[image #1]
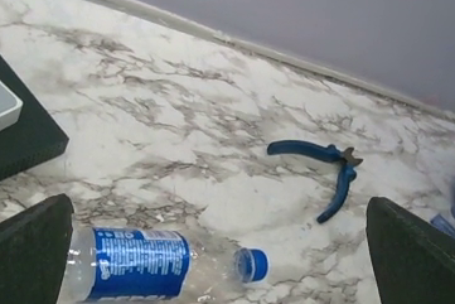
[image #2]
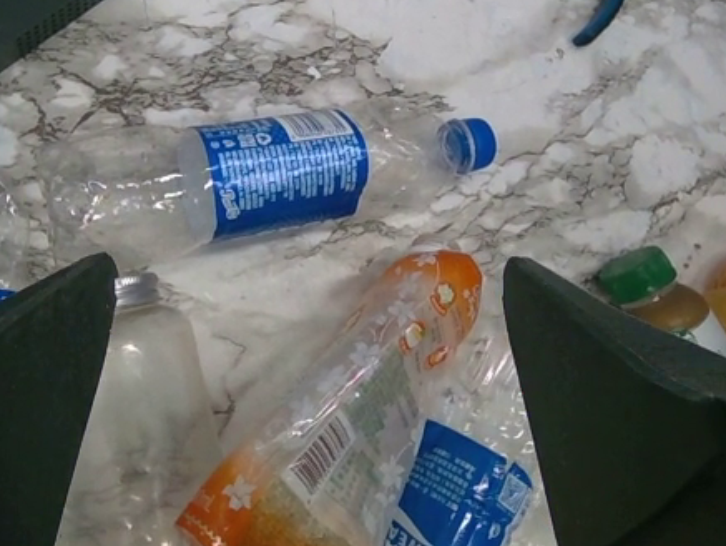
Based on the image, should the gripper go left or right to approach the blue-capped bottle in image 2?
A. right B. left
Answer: B. left
